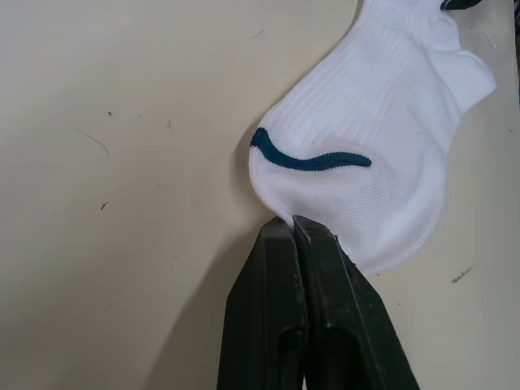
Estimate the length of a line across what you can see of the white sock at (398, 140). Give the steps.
Actual span: about 7.5 cm
Edge pixels: (314, 68), (445, 181)
Span in the image = sqrt((445 - 314)^2 + (181 - 68)^2) = 173 px
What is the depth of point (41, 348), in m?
0.07
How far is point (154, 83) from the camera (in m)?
0.11
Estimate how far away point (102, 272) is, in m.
0.08
